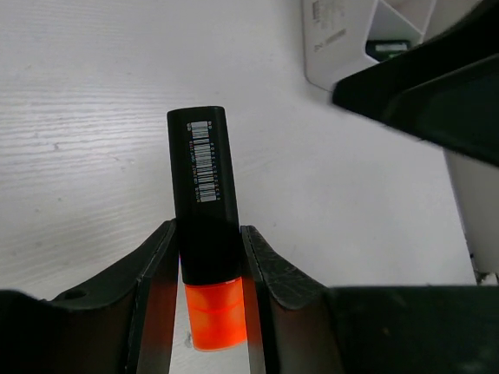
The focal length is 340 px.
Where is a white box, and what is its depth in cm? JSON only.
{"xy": [347, 14], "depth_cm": 34.1}
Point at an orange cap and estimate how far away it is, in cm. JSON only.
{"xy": [216, 305], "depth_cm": 4.0}
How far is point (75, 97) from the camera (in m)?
0.227
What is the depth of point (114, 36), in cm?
25.0
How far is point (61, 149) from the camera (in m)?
0.217
